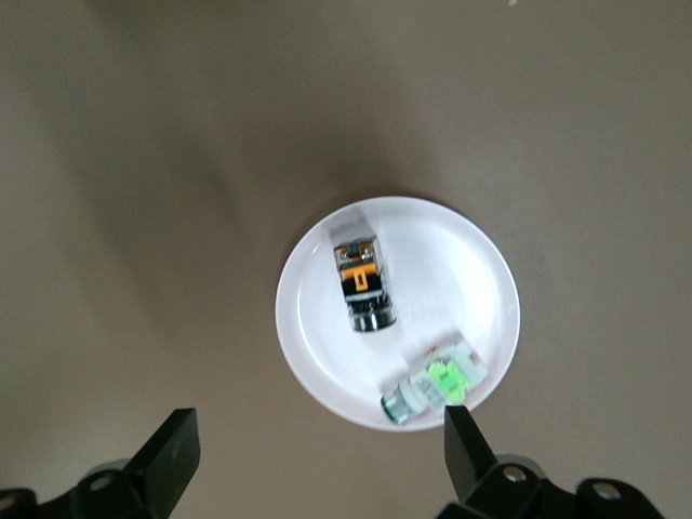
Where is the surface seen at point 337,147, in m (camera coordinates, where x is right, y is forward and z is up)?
(-0.008, 0.313, 0.085)

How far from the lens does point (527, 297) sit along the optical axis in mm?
313

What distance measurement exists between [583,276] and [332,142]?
8.24 inches

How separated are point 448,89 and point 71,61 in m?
0.297

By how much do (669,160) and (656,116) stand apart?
0.031 m

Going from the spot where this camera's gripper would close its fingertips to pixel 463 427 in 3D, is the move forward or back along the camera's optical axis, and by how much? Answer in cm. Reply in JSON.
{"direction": "back", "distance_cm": 3.5}

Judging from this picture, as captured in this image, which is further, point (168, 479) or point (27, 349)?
point (27, 349)

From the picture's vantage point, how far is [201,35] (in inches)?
12.31

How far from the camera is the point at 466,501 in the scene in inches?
3.53

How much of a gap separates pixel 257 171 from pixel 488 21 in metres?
0.195

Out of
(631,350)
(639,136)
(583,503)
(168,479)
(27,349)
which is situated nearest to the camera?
(583,503)

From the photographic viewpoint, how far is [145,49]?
0.321m

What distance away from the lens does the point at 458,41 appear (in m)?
0.287

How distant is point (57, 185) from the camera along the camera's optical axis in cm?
35.5

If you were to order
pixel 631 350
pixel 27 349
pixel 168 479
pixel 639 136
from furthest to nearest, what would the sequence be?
pixel 27 349, pixel 631 350, pixel 639 136, pixel 168 479

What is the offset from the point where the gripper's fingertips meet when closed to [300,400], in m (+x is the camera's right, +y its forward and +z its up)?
(-0.031, 0.195, -0.060)

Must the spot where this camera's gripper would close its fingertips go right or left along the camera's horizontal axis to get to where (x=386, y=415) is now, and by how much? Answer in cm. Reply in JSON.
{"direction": "right", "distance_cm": 4.0}

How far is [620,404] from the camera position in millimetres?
317

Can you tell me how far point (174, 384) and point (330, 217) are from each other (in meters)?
0.213

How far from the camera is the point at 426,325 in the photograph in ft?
1.065

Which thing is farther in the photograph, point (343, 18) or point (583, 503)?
point (343, 18)

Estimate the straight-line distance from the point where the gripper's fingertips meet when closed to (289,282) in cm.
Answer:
17.1

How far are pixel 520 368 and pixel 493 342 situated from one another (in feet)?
0.115

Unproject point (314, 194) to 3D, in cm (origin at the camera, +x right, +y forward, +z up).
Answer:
(-2.7, 32.3, 5.2)

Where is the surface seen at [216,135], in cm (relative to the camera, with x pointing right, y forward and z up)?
(-10.3, 32.6, 9.8)

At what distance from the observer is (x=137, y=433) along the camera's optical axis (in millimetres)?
392

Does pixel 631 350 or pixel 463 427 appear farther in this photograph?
pixel 631 350
